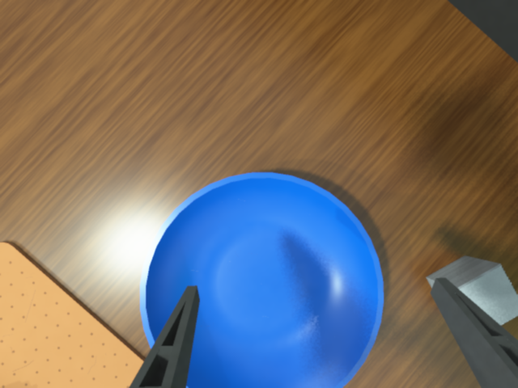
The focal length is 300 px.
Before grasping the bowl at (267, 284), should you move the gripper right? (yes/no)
no
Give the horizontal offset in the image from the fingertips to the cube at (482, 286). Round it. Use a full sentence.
I need to move sideways to line up with the cube at (482, 286), and the move is 4 in to the right.
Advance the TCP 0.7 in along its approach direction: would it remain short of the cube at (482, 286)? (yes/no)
yes
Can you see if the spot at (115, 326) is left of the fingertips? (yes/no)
yes
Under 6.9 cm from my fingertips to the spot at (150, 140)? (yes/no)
no
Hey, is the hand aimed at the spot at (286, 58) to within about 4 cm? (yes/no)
no
